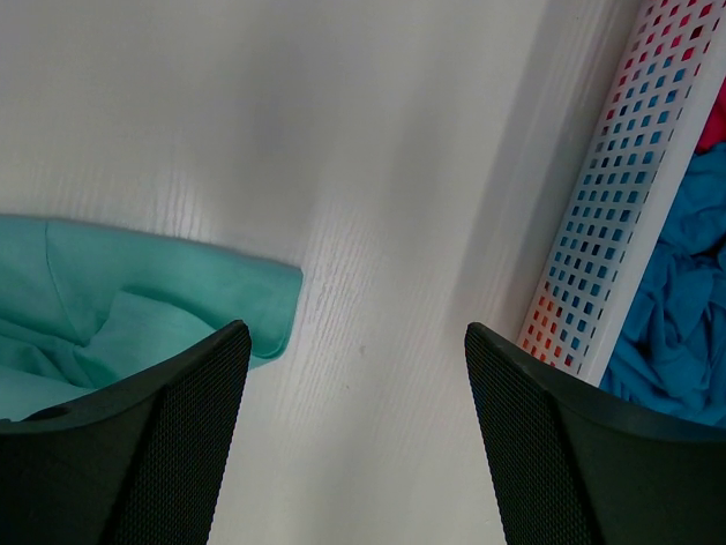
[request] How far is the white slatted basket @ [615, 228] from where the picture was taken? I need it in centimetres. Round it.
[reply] 24 centimeters.
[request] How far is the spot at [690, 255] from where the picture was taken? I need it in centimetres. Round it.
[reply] 29 centimeters.
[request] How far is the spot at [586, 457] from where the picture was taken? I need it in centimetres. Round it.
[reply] 7 centimeters.
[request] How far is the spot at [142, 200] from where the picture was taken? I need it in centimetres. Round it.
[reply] 25 centimeters.
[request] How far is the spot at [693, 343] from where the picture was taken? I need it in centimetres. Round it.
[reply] 27 centimeters.
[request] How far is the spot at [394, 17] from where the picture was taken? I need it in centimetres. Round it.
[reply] 26 centimeters.
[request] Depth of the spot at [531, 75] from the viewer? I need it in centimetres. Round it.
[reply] 28 centimeters.
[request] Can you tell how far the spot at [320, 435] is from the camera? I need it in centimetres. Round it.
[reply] 31 centimeters.
